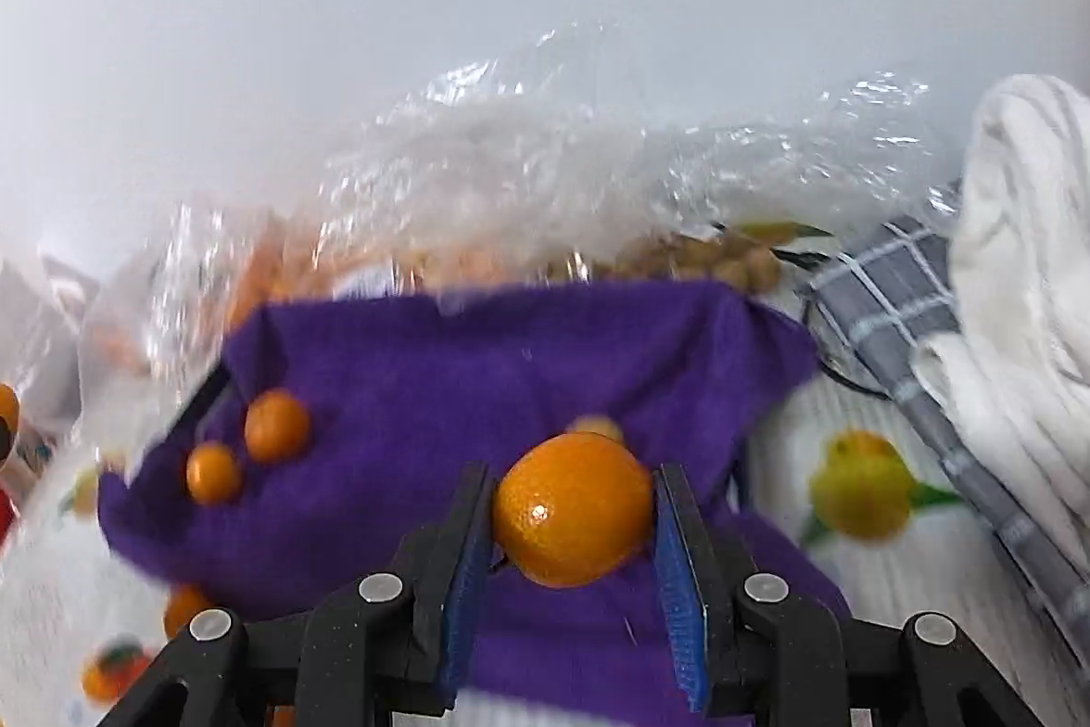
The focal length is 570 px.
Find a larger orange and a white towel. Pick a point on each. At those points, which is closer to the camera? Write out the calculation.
Larger orange: at (574, 508), depth: about 10.4 cm
White towel: at (1048, 249), depth: about 18.1 cm
Compare the depths: 10.4 < 18.1
Answer: larger orange
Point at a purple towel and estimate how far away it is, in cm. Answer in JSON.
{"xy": [410, 388], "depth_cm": 32.8}
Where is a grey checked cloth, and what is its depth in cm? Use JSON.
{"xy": [878, 283], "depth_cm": 27.4}
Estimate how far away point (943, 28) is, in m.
0.31
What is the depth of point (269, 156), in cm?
41.9
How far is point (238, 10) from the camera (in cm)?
34.2
